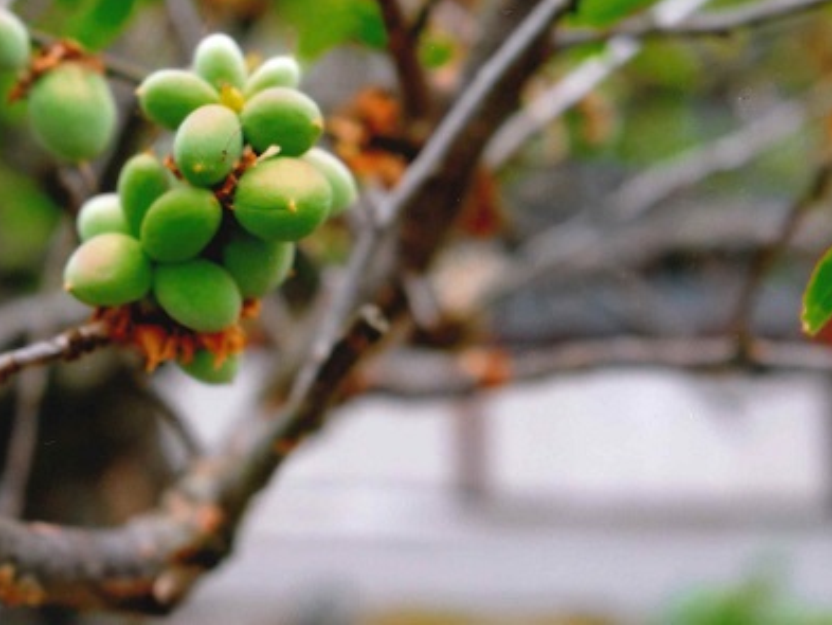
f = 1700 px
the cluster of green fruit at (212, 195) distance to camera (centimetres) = 33.8
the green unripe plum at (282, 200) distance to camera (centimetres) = 32.6
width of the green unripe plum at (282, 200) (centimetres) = 1.6
